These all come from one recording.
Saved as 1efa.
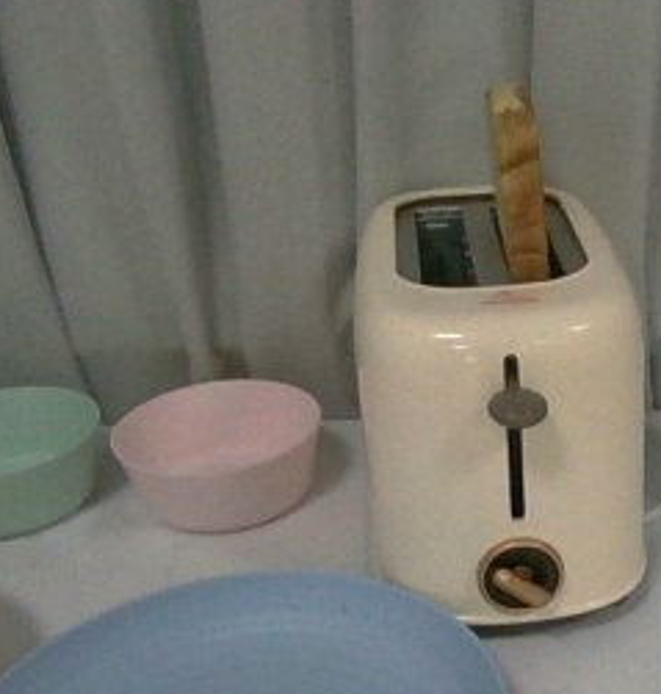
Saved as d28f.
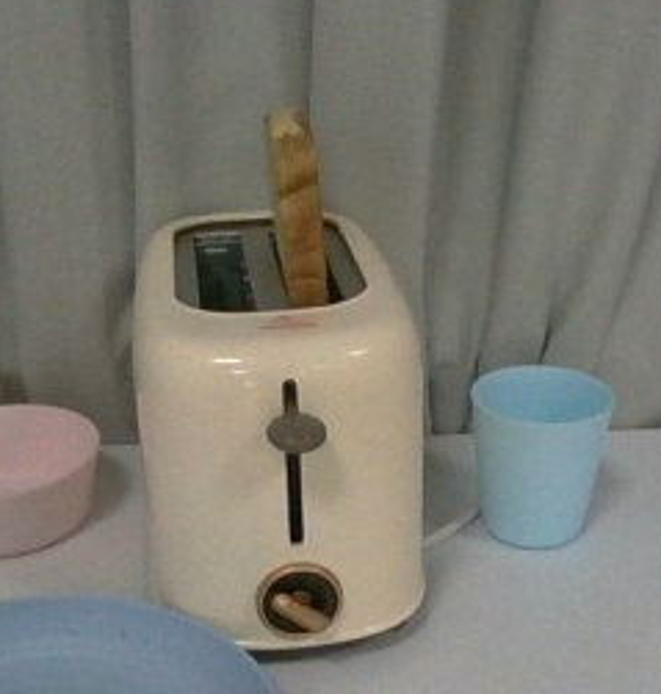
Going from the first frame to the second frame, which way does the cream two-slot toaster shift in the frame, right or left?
left
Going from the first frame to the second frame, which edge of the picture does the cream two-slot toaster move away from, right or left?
right
